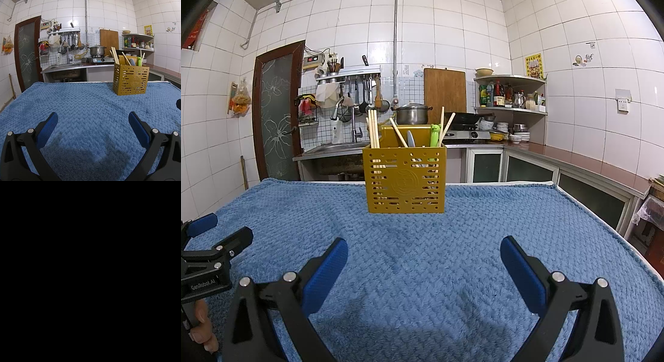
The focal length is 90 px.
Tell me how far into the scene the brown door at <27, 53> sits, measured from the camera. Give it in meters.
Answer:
1.266 meters
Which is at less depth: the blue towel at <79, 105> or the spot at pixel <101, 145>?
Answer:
the spot at pixel <101, 145>
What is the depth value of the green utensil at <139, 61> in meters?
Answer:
0.352 meters
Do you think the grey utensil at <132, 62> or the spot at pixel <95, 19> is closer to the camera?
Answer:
the grey utensil at <132, 62>
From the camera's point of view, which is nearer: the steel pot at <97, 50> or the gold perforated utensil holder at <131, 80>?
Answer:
the gold perforated utensil holder
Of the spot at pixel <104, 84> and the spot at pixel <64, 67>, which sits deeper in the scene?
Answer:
the spot at pixel <64, 67>
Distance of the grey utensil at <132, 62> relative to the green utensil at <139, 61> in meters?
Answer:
0.050 meters
